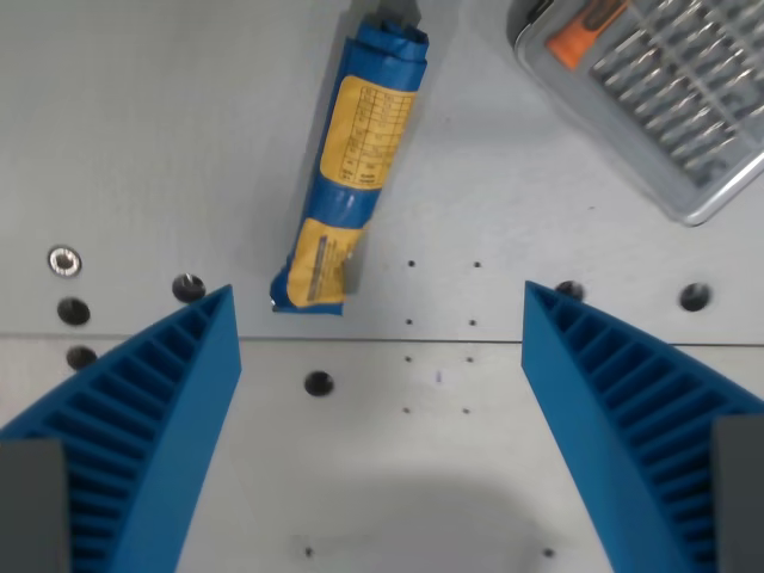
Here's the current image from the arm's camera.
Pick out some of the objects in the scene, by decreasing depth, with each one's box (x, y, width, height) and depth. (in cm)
- clear plastic case: [516, 0, 248, 226], 34.4 cm
- orange screwdriver handle: [547, 0, 82, 70], 33.3 cm
- blue rolled bag: [270, 20, 159, 295], 31.7 cm

